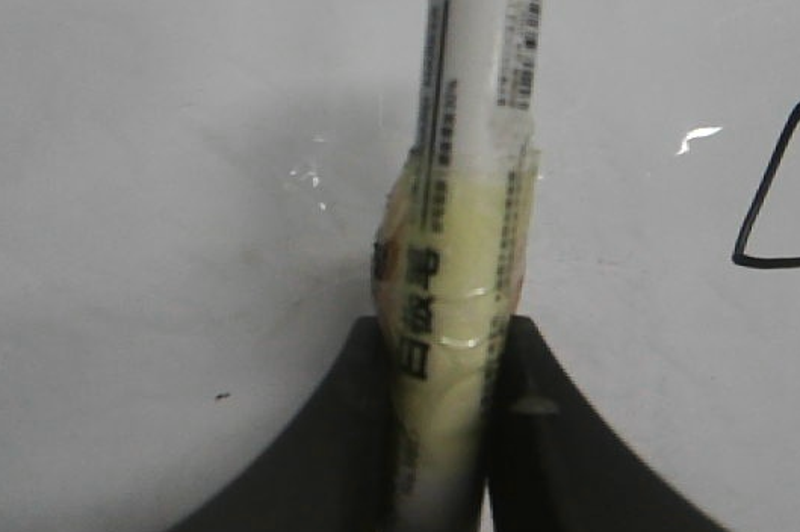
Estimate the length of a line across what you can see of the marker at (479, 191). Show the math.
Real span ≈ 1.9 cm
Edges: (397, 181), (531, 198)
Span in pixels = √((531 - 397)² + (198 - 181)²) = 135 px
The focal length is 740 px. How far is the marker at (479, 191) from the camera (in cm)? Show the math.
Distance from the camera = focal length × real span / span in pixels = 740 × 1.9 / 135 = 10.4 cm
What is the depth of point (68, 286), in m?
0.157
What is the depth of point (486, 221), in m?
0.098
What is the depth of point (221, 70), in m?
0.161
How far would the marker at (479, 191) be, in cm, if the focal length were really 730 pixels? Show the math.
Distance from the camera = focal length × real span / span in pixels = 730 × 1.9 / 135 = 10.3 cm
